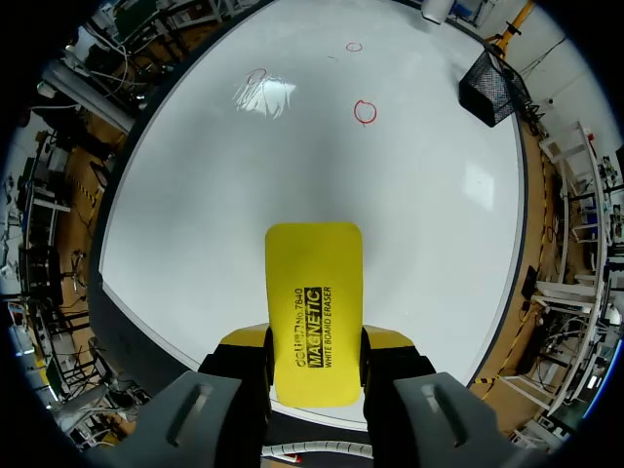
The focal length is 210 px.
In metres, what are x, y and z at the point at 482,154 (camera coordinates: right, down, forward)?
(0.224, -0.114, 0.194)

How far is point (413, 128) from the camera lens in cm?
19.6

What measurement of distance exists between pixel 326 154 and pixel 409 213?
103 millimetres

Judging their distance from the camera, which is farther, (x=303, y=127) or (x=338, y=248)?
(x=303, y=127)

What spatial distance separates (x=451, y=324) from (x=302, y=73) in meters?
0.356

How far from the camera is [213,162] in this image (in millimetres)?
197

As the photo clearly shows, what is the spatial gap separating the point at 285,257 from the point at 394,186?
14.7cm

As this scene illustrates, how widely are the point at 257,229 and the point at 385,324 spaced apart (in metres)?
0.156

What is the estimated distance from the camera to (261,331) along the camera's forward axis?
8.6 cm

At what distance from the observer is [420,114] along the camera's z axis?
198 millimetres

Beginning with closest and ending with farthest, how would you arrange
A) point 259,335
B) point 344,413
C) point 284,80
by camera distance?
point 259,335 → point 344,413 → point 284,80

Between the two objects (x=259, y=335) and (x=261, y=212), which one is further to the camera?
(x=261, y=212)

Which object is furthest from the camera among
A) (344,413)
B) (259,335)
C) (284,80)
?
(284,80)

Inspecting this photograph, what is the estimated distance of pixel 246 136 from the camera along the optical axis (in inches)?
7.81

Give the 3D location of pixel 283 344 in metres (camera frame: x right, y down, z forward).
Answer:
(-0.016, 0.050, 0.088)

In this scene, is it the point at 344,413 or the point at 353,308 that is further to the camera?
the point at 344,413

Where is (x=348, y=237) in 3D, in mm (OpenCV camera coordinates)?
(15, -1, 100)

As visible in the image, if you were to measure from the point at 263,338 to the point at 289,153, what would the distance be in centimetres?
17.4

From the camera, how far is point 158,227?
0.637 feet

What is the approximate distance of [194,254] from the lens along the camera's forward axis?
19.1 cm

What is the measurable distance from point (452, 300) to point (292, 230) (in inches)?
7.74

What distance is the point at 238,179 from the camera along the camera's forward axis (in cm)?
19.5

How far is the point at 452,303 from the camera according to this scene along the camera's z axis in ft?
0.602
